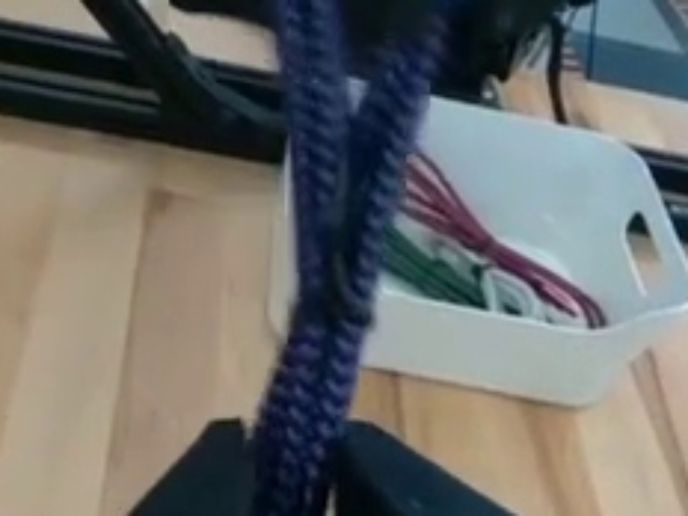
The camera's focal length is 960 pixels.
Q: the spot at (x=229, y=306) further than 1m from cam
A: Nope
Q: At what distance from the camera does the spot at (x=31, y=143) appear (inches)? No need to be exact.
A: It's 21in away.
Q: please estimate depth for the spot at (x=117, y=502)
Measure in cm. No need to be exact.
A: The depth is 39cm.
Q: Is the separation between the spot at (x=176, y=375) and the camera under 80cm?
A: Yep
